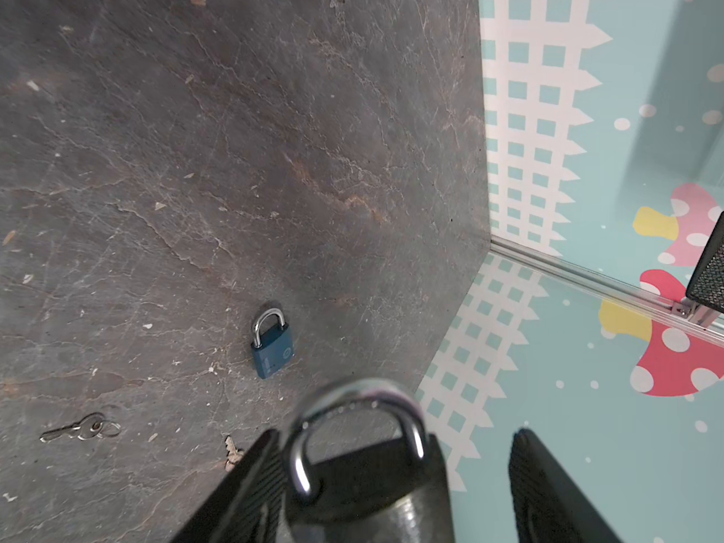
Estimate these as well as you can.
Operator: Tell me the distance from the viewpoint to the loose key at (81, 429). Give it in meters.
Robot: approx. 0.251 m
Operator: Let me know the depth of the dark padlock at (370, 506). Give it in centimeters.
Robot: approx. 7.2 cm
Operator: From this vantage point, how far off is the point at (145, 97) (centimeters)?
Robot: approx. 20.6 cm
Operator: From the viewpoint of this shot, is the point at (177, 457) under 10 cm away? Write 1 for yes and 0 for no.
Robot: 0
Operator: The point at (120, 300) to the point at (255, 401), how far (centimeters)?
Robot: approx. 17.4 cm
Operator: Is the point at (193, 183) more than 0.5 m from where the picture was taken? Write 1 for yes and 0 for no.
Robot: 0
